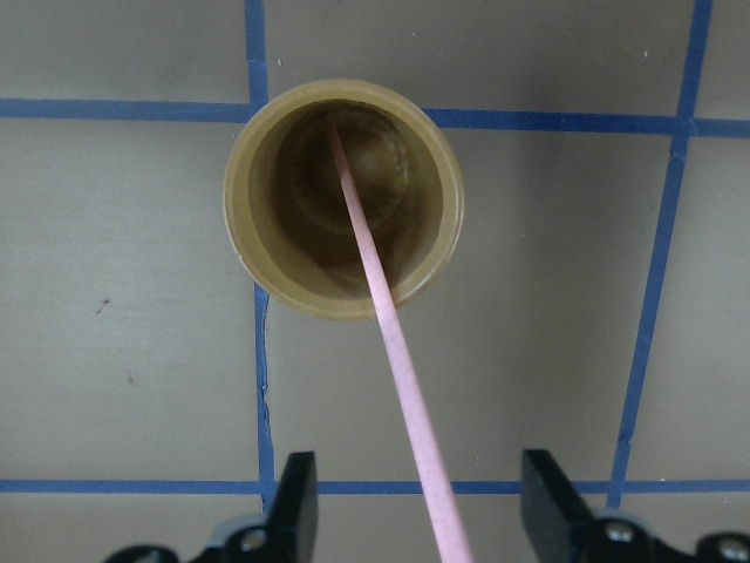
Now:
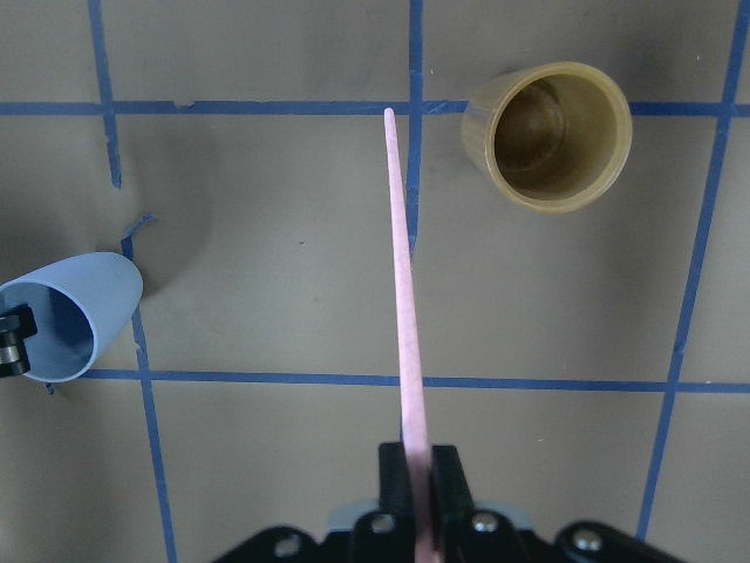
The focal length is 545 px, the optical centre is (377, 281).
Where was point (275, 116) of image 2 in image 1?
[54, 120]
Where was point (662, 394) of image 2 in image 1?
[605, 497]
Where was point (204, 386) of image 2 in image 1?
out of view
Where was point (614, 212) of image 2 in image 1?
[538, 262]
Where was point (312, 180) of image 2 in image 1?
[114, 212]
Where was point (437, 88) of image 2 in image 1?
[288, 85]
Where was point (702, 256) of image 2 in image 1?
[653, 319]
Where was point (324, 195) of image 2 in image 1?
[133, 234]
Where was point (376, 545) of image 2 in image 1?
on the gripper
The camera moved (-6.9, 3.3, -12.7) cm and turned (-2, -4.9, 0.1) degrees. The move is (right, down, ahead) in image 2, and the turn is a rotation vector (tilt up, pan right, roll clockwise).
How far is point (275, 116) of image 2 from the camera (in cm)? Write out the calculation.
In image 1: (54, 120)
Lens distortion: small
With the camera's turn undone = (54, 120) rotated by (2, 4.9, -0.1) degrees = (111, 107)
Disparity in x = 111 - 275 = -164 px
Pixels from centre = 111 - 377 = -266 px
Depth = (focal length * move right - pixels from centre * move ahead) / disparity = (545 * (-6.9) - (-266) * (-12.7)) / (-164) = (-3760.5 - 3378.2) / (-164) = -7138.7 / (-164) = 43.5 cm
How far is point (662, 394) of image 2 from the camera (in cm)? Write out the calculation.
In image 1: (605, 497)
Lens distortion: small
With the camera's turn undone = (605, 497) rotated by (2, 4.9, -0.1) degrees = (659, 483)
Disparity in y = 483 - 394 = 89 px
Pixels from centre = 483 - 281 = 202 px
Depth = (focal length * move down - pixels from centre * move ahead) / disparity = (545 * 3.3 - 202 * (-12.7)) / 89 = (1798.5 - (-2565.4)) / 89 = 4363.9 / 89 = 49.0 cm
